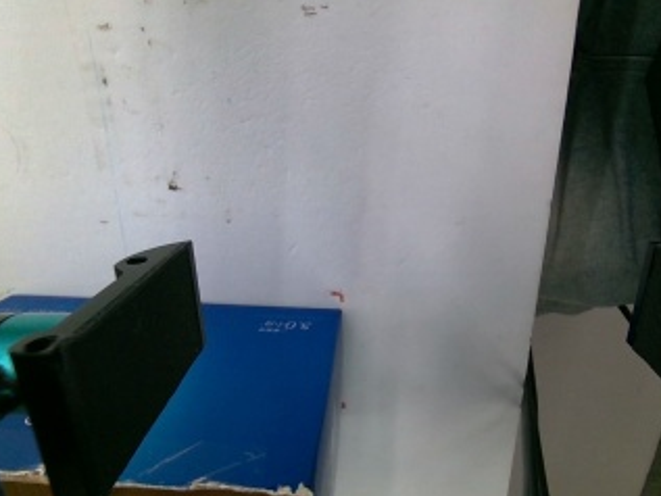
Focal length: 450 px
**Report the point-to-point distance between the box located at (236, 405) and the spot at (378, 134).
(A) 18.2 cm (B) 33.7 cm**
(A) 18.2 cm

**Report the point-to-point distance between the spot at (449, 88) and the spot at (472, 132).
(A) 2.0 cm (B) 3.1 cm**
(B) 3.1 cm

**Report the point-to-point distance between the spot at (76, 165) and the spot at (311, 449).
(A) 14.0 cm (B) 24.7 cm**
(B) 24.7 cm

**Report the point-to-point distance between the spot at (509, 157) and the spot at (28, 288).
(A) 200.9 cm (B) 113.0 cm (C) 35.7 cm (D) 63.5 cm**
(C) 35.7 cm

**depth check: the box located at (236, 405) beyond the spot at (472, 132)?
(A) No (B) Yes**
(A) No

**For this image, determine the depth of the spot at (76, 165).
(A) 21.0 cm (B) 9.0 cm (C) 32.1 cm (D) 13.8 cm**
(C) 32.1 cm

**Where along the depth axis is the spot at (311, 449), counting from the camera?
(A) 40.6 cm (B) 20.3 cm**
(B) 20.3 cm

